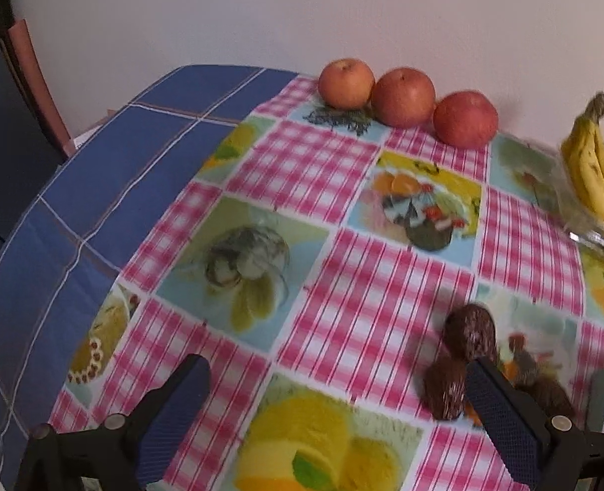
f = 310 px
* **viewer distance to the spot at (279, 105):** 374 mm.
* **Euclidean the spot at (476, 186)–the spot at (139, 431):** 332 mm.
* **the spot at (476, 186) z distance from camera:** 279 mm.
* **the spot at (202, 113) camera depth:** 389 mm.
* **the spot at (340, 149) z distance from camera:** 314 mm.
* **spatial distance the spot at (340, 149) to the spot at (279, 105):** 124 mm.
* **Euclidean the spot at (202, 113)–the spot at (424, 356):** 401 mm.
